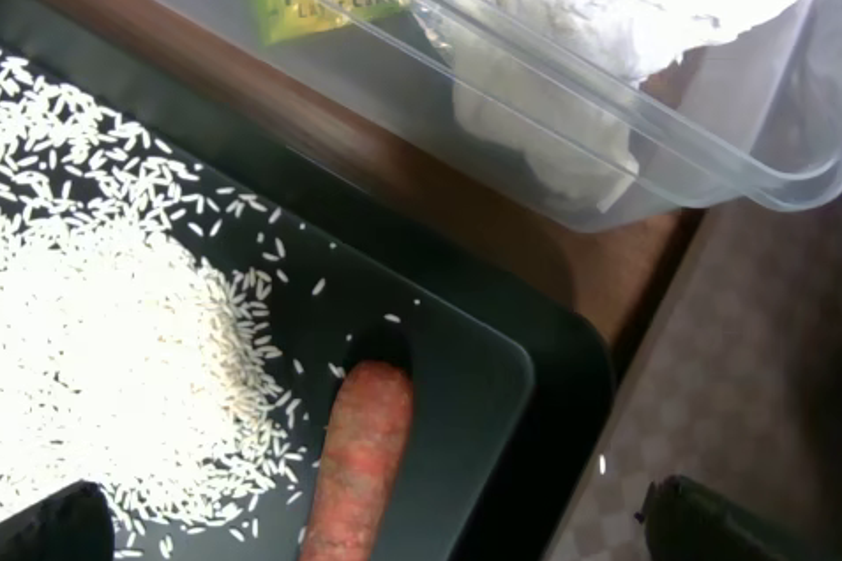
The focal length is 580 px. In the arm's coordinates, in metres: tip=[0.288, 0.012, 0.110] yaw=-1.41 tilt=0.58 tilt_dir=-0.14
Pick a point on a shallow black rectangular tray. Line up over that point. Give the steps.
Shallow black rectangular tray: at (486, 387)
Going straight down, the gripper lands at: (310, 430)
Gap right in the picture ≈ 0.067 m
Gap up in the picture ≈ 0.015 m
Picture right, in the arm's axes = (cos(yaw), sin(yaw)) = (cos(-1.41), sin(-1.41)) = (0.160, -0.987)
Picture up, in the arm's axes = (-sin(yaw), cos(yaw)) = (0.987, 0.160)
Move = gap right × picture right + gap up × picture up = 0.067 × (0.160, -0.987) + 0.015 × (0.987, 0.160) = (0.026, -0.064) m
New position = tip + move = (0.288, 0.012) + (0.026, -0.064) = (0.314, -0.052) m
Distance to move = √(0.026² + (-0.064)²) = 0.069 m
Already lined up (within 0.02 m)? 0.069 ≥ 0.02, so no
